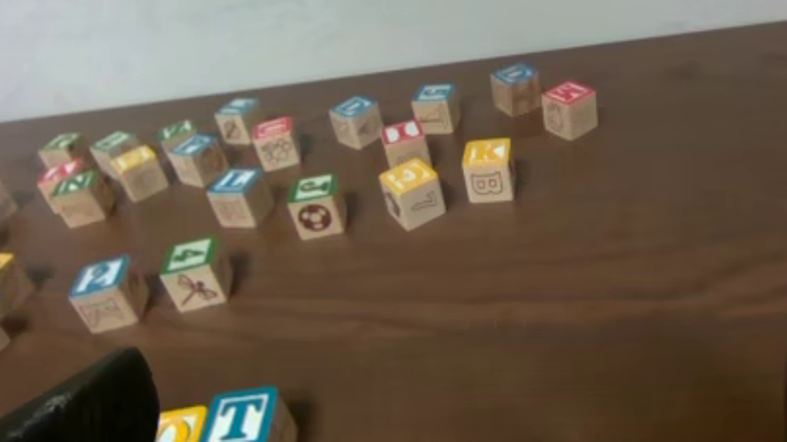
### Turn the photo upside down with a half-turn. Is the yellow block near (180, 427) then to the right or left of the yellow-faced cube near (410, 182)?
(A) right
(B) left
(A) right

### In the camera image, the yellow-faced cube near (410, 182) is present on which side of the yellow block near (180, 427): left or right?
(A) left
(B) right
(B) right

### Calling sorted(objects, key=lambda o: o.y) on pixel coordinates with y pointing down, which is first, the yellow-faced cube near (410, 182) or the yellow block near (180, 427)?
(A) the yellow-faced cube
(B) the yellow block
(A) the yellow-faced cube

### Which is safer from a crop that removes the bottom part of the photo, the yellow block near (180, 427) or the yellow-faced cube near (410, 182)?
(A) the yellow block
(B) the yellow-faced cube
(B) the yellow-faced cube

